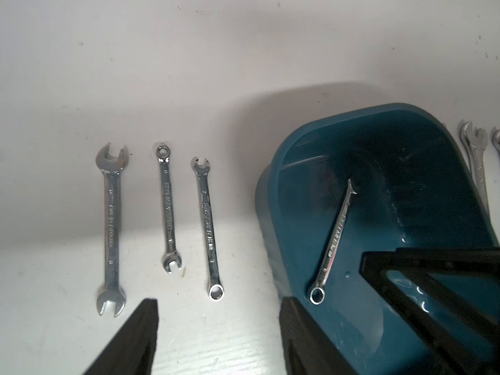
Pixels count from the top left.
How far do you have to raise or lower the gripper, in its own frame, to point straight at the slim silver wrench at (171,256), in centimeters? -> Down 4.9 cm.
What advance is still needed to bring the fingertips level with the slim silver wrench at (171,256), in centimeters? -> 7.5 cm.
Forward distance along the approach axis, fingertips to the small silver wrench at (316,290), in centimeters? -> 7.3 cm.
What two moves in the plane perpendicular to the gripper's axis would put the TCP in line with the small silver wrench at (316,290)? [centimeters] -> Right 8.2 cm, down 8.4 cm.
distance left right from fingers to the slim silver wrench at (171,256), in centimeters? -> Left 4.1 cm.
